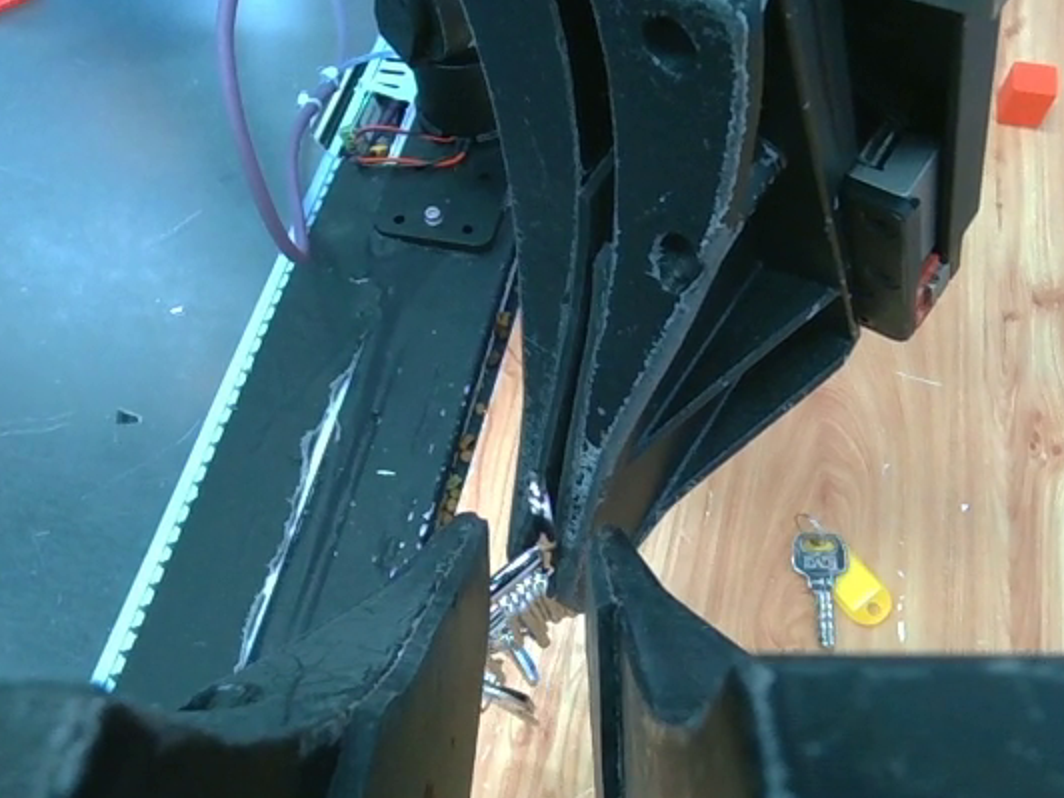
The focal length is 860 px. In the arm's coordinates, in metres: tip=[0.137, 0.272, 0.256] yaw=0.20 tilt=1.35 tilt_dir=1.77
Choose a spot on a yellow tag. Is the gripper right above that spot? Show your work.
Yellow tag: at (863, 593)
Going straight down, the gripper lands at: (557, 740)
Error right in the image: about 0.137 m
Error up in the image: about 0.062 m
Image right, in the arm's axes = (cos(yaw), sin(yaw)) = (cos(0.20), sin(0.20)) = (0.980, 0.199)
Image up, in the arm's axes = (-sin(yaw), cos(yaw)) = (-0.199, 0.980)
Move = error right * image right + error up * image up = 0.137 * (0.980, 0.199) + 0.062 * (-0.199, 0.980) = (0.122, 0.088) m
Target = tip + move = (0.137, 0.272) + (0.122, 0.088) = (0.259, 0.360) m
Distance to move = sqrt(0.122^2 + 0.088^2) = 0.150 m
Lined up (within 0.02 m)? 0.150 >= 0.02, so no
